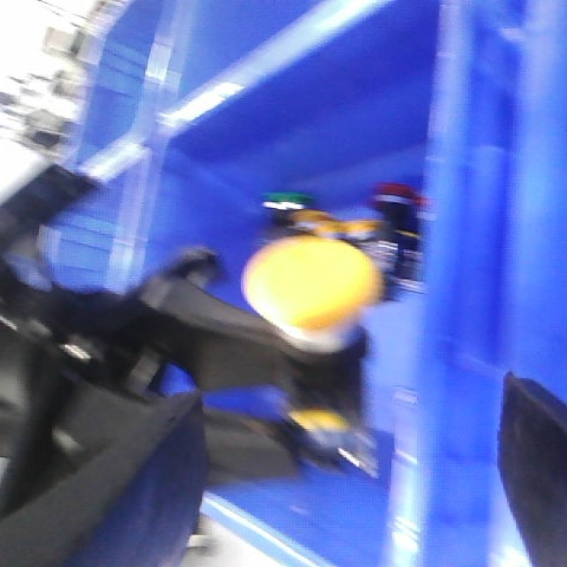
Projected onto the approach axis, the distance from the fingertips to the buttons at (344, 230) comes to 42.8 centimetres.
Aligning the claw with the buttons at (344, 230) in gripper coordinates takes 0.2 centimetres to the left and 8.7 centimetres down.
